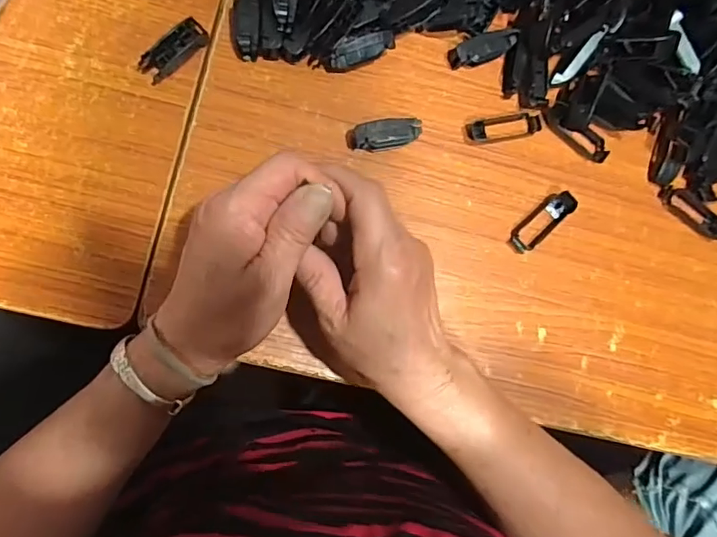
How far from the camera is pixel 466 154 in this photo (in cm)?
38.1

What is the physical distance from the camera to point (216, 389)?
19.07 inches

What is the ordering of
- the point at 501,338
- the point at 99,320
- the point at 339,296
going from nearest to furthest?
the point at 339,296 < the point at 99,320 < the point at 501,338

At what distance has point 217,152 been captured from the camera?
0.349m

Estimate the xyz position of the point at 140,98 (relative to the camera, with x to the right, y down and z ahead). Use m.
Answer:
(-0.150, -0.117, 0.342)

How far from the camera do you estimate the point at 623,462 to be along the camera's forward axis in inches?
26.39

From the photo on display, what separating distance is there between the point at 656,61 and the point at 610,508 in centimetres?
30.9

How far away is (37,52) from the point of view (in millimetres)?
335

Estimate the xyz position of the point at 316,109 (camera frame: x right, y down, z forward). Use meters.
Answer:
(-0.031, -0.114, 0.365)

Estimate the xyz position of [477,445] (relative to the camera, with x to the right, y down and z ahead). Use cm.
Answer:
(6.7, 10.1, 29.5)

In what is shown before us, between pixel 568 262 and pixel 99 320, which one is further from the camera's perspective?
pixel 568 262

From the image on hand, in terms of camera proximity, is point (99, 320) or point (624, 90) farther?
point (624, 90)

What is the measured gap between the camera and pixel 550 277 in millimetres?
383

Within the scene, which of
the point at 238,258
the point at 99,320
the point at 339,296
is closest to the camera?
the point at 238,258

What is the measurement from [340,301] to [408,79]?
0.191 metres

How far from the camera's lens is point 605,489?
31.2 cm

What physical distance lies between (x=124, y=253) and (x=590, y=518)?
0.328m

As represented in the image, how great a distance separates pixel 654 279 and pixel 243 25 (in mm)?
353

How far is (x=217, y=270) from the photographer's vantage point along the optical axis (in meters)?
0.243

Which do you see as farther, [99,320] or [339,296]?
[99,320]

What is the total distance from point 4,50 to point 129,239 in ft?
0.504

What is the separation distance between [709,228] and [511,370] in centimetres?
19.2

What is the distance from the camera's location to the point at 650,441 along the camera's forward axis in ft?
1.241
